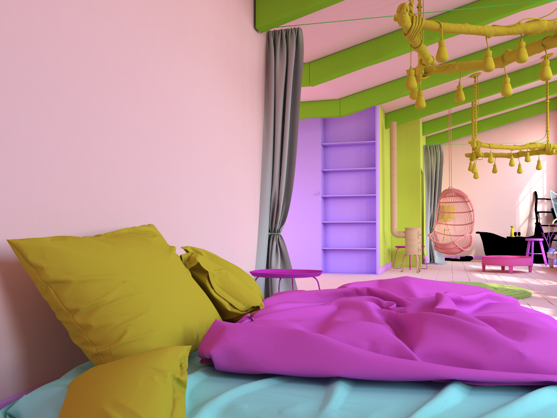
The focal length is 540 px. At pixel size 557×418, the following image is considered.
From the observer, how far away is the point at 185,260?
2.80 m

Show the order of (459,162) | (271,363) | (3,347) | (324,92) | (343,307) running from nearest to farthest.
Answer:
(271,363) < (3,347) < (343,307) < (324,92) < (459,162)

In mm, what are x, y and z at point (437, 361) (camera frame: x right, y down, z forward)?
(583, 559, 1979)

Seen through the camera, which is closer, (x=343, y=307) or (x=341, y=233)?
(x=343, y=307)

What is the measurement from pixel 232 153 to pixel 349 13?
2.41 meters

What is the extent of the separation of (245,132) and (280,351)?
3065 mm

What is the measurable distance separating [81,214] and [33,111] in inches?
21.5

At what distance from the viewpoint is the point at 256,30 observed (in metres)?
5.13

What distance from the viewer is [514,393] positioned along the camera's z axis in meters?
1.87

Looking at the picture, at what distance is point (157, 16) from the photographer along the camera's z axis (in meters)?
3.39

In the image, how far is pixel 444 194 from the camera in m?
10.9

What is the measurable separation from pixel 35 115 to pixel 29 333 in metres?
0.94

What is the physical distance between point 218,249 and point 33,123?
6.77ft

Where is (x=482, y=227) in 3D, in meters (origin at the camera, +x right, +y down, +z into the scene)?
(5.29, 0.47, 14.04)

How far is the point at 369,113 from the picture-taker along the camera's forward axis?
32.2 ft

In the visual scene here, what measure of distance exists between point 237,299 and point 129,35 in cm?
161

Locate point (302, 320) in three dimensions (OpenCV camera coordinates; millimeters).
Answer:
(112, 517, 2506)

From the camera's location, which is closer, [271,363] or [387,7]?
[271,363]

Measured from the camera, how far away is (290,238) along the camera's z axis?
32.5 ft

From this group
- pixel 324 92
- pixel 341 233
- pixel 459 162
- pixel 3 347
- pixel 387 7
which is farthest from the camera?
pixel 459 162

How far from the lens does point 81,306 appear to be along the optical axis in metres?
2.07

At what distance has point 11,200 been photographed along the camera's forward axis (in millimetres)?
2249

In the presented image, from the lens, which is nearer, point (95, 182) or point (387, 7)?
point (95, 182)
